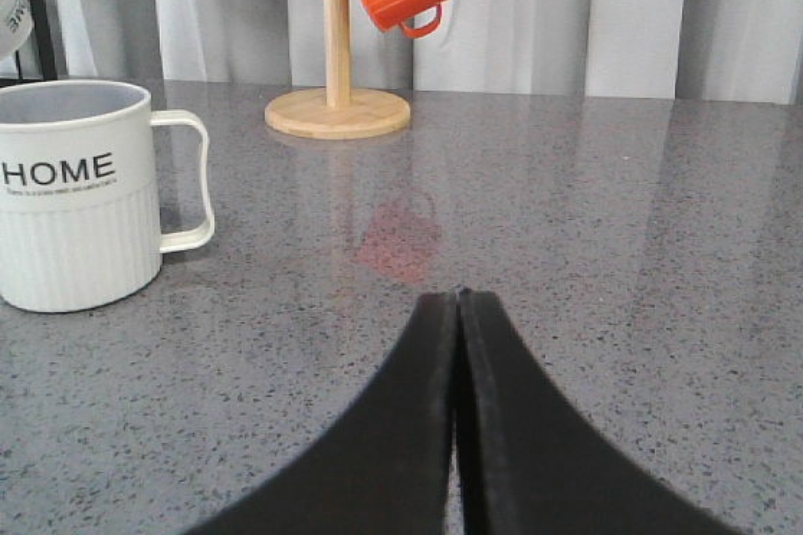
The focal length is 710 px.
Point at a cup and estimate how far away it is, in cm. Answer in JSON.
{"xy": [75, 196], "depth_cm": 32.7}
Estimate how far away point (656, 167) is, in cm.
57.1
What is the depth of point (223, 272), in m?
0.388
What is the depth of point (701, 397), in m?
0.306
